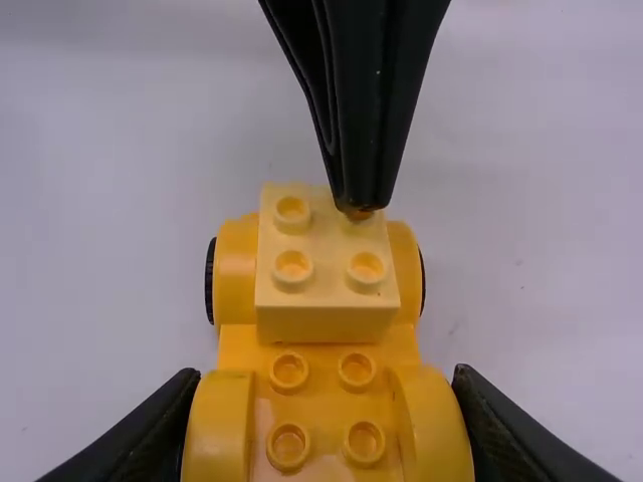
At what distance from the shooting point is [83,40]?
244 mm

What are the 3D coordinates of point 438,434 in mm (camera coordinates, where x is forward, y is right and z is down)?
(76, 22, 36)

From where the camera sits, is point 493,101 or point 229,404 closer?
point 229,404

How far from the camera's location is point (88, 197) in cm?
15.7

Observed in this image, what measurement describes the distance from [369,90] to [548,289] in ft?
0.357

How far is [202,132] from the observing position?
19.1 cm

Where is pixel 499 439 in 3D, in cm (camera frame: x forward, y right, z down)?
(6.5, 2.9, 3.2)

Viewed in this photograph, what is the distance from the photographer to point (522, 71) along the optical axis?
0.257m

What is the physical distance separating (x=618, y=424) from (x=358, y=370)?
8.2 centimetres

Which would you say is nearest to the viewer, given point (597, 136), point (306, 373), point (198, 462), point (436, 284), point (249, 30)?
point (198, 462)

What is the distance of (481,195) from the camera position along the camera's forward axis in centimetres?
17.4

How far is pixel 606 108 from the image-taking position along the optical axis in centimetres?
23.2

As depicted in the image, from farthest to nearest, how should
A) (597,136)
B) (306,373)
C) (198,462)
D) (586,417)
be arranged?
1. (597,136)
2. (586,417)
3. (306,373)
4. (198,462)

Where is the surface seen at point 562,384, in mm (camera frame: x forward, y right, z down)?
(120, 73, 43)

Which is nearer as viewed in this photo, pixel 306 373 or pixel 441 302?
pixel 306 373

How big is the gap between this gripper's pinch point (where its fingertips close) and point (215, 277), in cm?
3.9

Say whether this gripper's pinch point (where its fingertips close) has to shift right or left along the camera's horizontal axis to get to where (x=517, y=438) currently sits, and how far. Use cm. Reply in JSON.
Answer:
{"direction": "right", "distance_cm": 3.0}

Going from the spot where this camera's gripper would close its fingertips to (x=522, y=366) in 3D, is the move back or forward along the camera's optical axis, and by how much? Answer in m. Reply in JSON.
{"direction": "forward", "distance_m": 0.028}

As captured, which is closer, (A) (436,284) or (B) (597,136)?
(A) (436,284)

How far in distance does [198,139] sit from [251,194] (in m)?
0.047

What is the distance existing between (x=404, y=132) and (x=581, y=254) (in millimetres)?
116

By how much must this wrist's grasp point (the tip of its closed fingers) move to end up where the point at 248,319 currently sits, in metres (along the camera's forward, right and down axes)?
(0.005, -0.020, -0.016)

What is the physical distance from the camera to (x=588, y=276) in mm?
148

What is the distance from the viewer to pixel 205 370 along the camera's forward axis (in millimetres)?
115

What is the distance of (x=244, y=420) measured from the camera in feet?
0.252

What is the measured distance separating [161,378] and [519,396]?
0.346ft

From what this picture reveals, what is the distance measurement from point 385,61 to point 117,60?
21.7 cm
